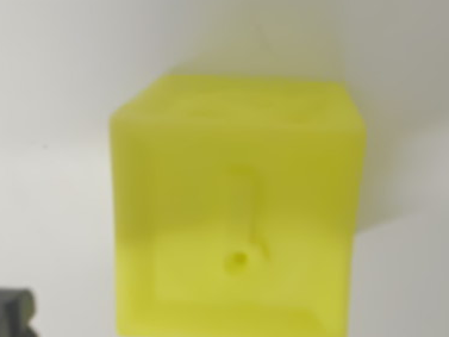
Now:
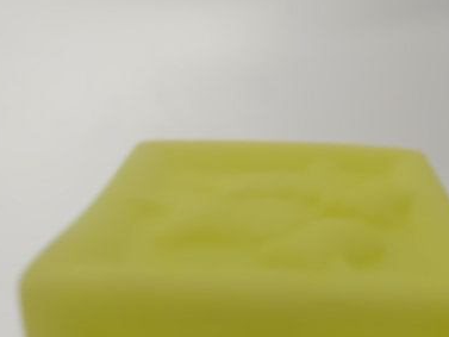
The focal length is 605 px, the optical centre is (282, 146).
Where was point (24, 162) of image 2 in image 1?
out of view
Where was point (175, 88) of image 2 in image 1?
[49, 189]
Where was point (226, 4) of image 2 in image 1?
[141, 36]
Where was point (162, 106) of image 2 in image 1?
[26, 220]
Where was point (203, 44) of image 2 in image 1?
[98, 111]
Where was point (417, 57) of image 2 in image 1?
out of view
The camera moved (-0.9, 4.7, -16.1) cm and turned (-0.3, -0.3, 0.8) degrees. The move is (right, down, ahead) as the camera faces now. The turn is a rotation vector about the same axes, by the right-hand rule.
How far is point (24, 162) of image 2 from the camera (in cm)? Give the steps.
In image 1: out of view, so can't triangulate
Depth by eye: about 36.5 cm
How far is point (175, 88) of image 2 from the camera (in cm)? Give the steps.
In image 1: (49, 189)
Lens distortion: small
With the camera's turn undone = (49, 189) rotated by (0.3, 0.3, -0.8) degrees = (53, 189)
Disparity in x = 53 - 175 = -122 px
Pixels from centre = 53 - 282 = -229 px
Depth = (focal length * move right - pixels from centre * move ahead) / disparity = (605 * (-0.9) - (-229) * (-16.1)) / (-122) = (-544.5 - 3686.9) / (-122) = -4231.4 / (-122) = 34.7 cm
